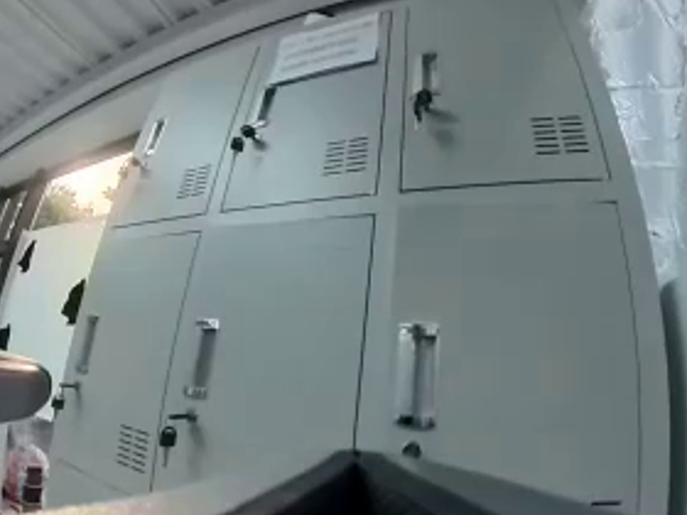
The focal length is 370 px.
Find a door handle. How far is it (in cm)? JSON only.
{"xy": [418, 337], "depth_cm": 39.8}
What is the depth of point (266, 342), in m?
0.454
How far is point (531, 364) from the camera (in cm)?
35.1
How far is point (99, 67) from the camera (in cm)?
182.0
